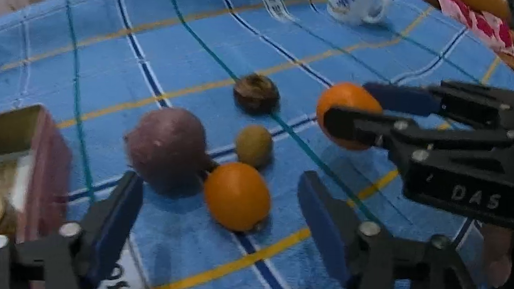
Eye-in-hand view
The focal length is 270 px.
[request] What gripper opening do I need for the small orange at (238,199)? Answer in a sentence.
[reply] To fit around the small orange at (238,199), the fingers should spread 34 millimetres.
